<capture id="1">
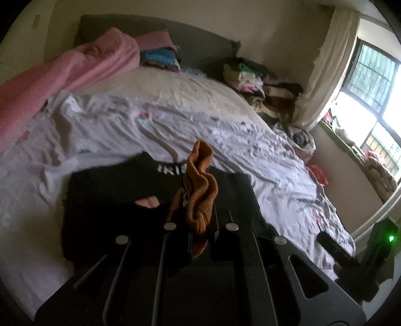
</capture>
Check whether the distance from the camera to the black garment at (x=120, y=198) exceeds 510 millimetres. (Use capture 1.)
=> nope
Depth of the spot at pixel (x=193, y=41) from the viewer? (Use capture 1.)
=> 1464 millimetres
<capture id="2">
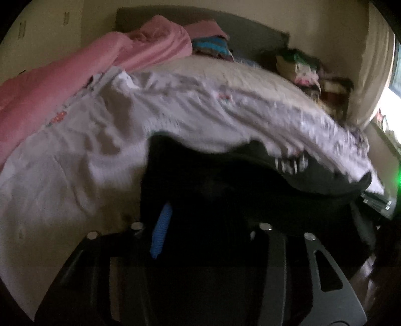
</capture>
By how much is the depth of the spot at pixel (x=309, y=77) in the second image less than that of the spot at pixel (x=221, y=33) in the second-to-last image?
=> 469 millimetres
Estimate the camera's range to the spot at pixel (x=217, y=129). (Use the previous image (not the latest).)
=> 598 millimetres
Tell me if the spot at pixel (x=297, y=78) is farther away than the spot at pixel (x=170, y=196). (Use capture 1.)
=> yep
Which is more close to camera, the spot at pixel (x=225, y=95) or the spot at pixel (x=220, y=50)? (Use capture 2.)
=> the spot at pixel (x=225, y=95)
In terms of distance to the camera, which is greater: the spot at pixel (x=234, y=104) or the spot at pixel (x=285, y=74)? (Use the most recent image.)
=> the spot at pixel (x=285, y=74)
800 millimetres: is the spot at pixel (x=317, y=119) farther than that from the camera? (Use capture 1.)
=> yep
